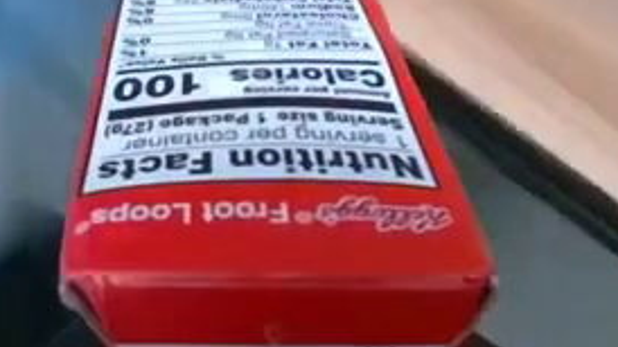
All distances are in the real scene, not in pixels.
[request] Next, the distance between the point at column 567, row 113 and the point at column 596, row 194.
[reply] 3.5 cm
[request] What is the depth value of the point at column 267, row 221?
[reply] 6.9 cm
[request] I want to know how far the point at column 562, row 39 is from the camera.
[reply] 29.0 cm
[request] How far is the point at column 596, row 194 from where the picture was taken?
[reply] 30.9 cm
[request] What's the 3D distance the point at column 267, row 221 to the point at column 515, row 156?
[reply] 27.0 cm
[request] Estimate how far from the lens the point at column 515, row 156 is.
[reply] 32.3 cm
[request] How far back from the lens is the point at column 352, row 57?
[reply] 9.4 cm
